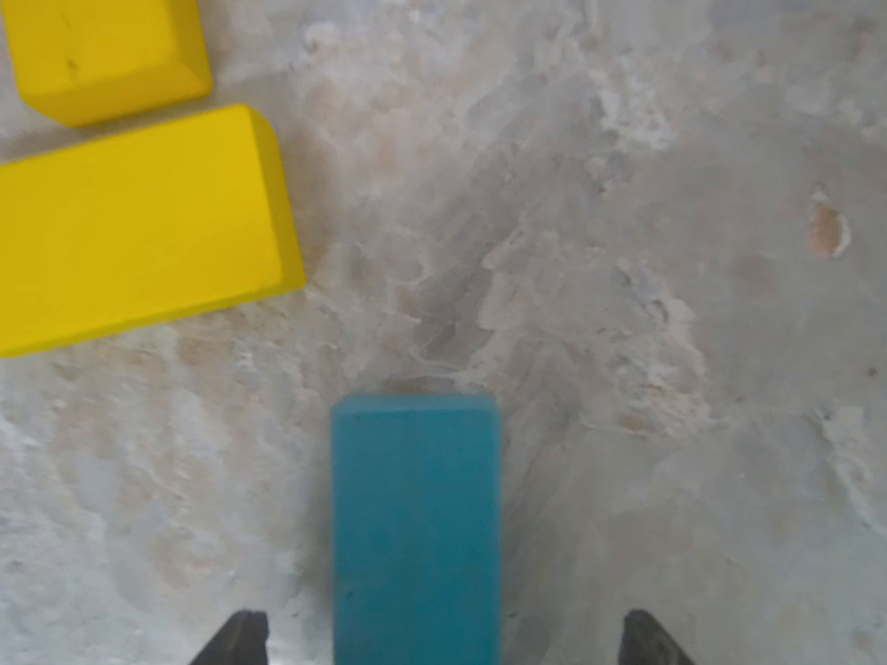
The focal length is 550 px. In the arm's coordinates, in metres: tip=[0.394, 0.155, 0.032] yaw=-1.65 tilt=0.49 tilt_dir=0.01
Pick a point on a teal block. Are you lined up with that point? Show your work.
Teal block: at (415, 566)
Where the gripper would land: (440, 635)
Gap right in the picture ≈ -0.004 m
Gap up in the picture ≈ 0.011 m
Picture right, in the arm's axes = (cos(yaw), sin(yaw)) = (cos(-1.65), sin(-1.65)) = (-0.079, -0.997)
Picture up, in the arm's axes = (-sin(yaw), cos(yaw)) = (0.997, -0.079)
Move = gap right × picture right + gap up × picture up = -0.004 × (-0.079, -0.997) + 0.011 × (0.997, -0.079) = (0.011, 0.003) m
Goal = tip + move = (0.394, 0.155) + (0.011, 0.003) = (0.405, 0.158) m
Length of the move = √(0.011² + 0.003²) = 0.011 m
Lined up (within 0.02 m)? 0.011 < 0.02, so yes
